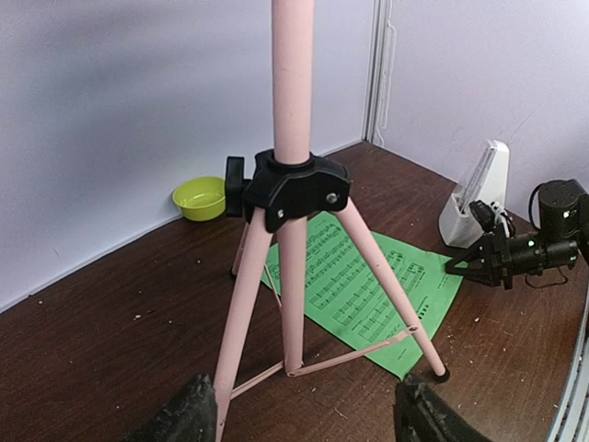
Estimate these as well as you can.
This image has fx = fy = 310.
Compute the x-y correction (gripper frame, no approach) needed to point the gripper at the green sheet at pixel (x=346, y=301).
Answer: right: 5.9 centimetres, down: 18.8 centimetres
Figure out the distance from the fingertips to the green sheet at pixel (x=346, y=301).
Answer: 35.4 centimetres
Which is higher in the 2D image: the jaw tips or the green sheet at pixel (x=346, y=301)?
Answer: the green sheet at pixel (x=346, y=301)
